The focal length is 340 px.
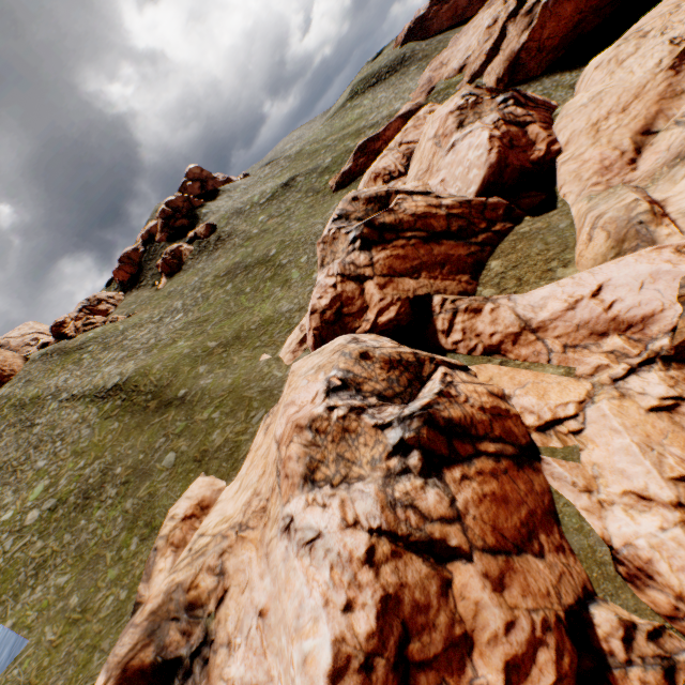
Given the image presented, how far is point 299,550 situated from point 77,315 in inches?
2539

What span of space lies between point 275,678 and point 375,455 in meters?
7.53

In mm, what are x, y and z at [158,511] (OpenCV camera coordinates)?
(-12285, 11282, 22922)

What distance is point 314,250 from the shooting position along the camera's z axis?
37.7m

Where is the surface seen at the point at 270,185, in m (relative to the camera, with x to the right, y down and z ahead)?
(-13.17, -28.58, 62.44)

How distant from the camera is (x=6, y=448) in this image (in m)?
36.1

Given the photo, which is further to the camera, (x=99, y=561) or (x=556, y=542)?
(x=99, y=561)

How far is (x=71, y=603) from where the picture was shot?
20.7 metres

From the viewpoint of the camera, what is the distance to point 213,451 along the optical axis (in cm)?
2419

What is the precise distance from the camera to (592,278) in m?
16.2

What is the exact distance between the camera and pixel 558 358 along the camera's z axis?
16.2m

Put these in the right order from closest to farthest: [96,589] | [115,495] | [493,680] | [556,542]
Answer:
[493,680], [556,542], [96,589], [115,495]

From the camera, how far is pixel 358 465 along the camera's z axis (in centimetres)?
1210

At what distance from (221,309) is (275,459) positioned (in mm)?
28688

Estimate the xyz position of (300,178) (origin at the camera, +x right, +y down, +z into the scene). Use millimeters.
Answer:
(-6990, -27162, 56625)

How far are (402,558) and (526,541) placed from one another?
4.24 meters

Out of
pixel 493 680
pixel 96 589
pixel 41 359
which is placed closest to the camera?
pixel 493 680

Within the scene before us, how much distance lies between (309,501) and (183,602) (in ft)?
27.2

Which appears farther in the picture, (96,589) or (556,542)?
(96,589)

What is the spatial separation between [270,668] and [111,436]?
2715 centimetres

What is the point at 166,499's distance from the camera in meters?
23.3

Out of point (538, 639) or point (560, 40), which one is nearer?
point (538, 639)

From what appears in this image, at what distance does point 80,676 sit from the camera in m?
17.1
